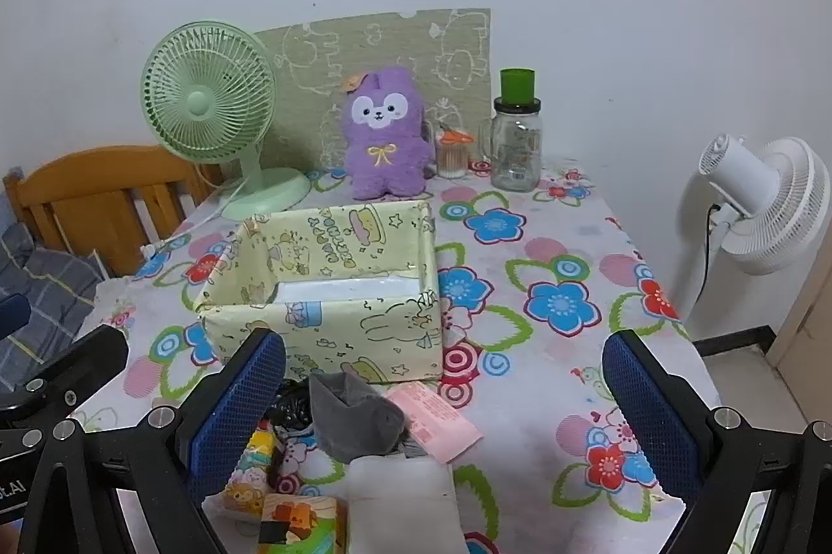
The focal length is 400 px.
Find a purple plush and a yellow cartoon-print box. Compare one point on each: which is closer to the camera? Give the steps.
Purple plush: pixel (386, 150), depth ≈ 59.9 cm
Yellow cartoon-print box: pixel (343, 281), depth ≈ 42.9 cm
Compare the depths: 42.9 < 59.9
Closer: yellow cartoon-print box
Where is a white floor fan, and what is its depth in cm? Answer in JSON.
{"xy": [776, 191], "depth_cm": 53.8}
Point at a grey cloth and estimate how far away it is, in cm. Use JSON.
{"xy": [354, 420], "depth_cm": 23.6}
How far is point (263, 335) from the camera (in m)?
0.099
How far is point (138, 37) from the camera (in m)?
0.584
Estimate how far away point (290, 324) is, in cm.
26.9
